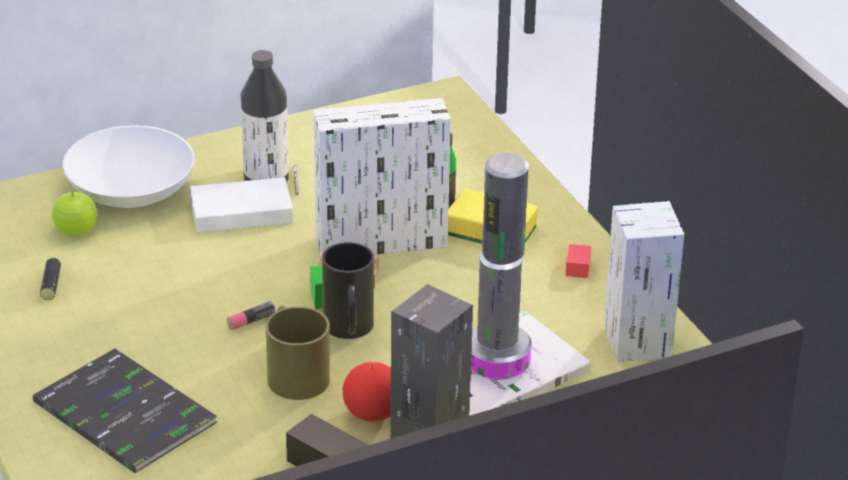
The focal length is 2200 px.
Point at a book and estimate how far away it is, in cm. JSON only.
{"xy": [125, 410], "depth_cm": 273.8}
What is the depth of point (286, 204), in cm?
309.1
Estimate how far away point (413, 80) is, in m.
3.56
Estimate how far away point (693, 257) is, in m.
3.42
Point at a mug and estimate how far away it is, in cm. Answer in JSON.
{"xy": [348, 289], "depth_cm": 281.5}
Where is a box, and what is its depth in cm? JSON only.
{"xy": [430, 361], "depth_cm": 258.8}
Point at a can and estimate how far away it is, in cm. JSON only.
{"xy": [498, 304], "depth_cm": 273.8}
